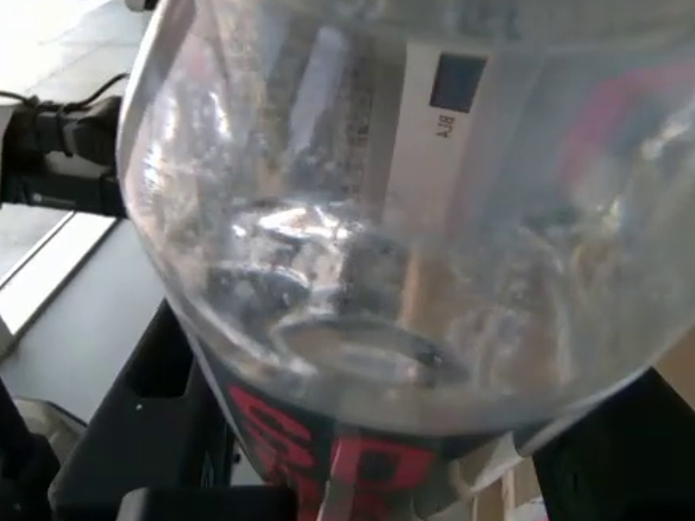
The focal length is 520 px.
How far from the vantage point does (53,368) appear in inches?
80.67

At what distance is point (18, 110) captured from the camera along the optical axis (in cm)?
59.5

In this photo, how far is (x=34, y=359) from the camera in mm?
2096

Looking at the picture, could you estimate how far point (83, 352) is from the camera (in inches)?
83.22

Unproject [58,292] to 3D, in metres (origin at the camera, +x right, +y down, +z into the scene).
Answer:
(-1.407, 0.155, 2.439)

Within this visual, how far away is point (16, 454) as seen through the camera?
0.39 m

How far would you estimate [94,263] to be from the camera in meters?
2.62

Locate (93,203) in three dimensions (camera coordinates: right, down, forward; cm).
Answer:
(-32.9, -7.4, 65.3)

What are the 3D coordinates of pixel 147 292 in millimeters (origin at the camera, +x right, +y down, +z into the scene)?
(-940, 149, 2387)

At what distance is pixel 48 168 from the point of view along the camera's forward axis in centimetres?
63.7

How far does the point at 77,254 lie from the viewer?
8.690 ft

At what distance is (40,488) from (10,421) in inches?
3.57

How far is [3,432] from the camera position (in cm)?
36.9
